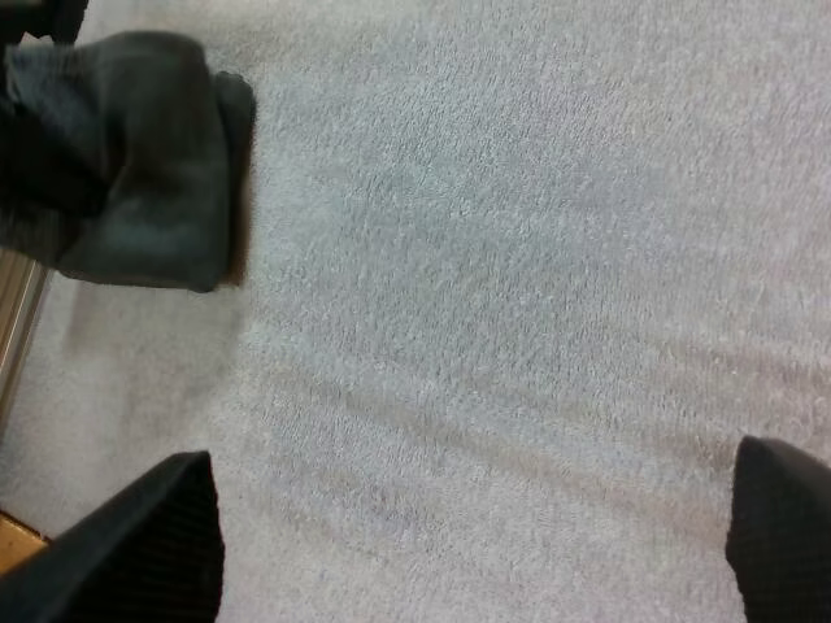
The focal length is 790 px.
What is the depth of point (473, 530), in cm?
38.7
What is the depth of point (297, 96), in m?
0.520
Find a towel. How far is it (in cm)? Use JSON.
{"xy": [148, 182], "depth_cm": 50.3}
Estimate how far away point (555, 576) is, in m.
0.361
